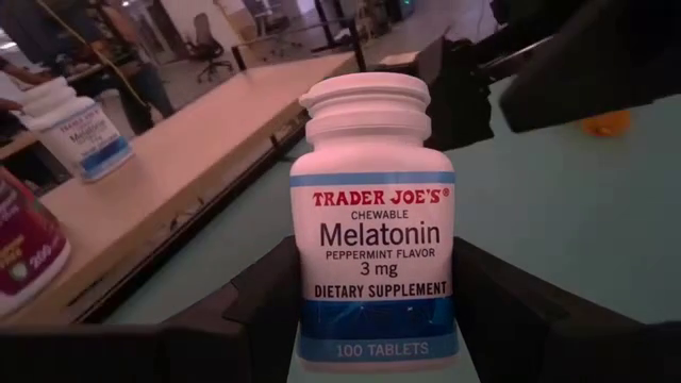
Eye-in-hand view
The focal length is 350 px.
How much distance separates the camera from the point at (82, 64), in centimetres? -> 286.7
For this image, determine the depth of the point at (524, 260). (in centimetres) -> 27.1
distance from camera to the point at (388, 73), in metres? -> 0.096
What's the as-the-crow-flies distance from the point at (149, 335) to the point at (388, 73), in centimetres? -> 8.4
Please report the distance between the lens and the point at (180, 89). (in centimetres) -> 371.7
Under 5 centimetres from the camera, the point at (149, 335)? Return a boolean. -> True
